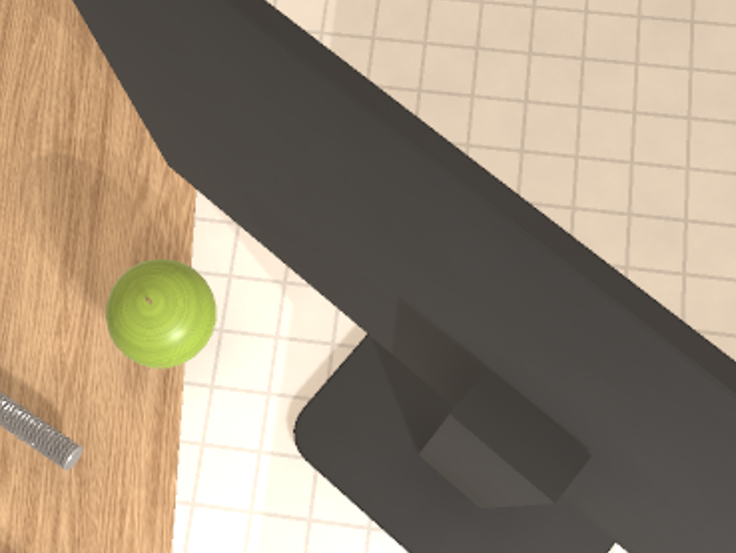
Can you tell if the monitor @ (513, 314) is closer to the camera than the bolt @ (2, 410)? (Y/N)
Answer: Y
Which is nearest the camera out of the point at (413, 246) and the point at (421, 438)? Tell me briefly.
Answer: The point at (413, 246), I think.
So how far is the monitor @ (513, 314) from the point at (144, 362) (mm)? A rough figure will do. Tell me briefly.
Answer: I get 387 millimetres.
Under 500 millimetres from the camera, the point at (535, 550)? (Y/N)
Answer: N
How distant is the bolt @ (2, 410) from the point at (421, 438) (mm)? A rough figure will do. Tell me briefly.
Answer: Looks like 291 millimetres.
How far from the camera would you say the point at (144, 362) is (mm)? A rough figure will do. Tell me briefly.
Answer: Estimated at 640 millimetres.
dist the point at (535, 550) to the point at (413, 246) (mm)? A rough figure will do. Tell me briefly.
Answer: Looks like 381 millimetres.
